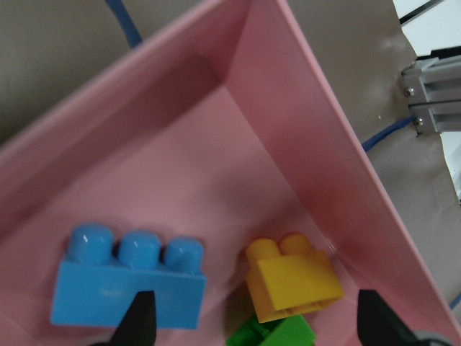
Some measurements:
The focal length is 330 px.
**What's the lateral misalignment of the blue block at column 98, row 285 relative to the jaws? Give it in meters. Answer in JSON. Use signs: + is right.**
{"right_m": -0.099}

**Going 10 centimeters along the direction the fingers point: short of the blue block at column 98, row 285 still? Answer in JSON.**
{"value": false}

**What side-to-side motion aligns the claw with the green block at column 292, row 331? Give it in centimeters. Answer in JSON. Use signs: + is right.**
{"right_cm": 3.6}

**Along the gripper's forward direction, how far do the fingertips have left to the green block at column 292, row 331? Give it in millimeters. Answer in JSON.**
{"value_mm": 106}

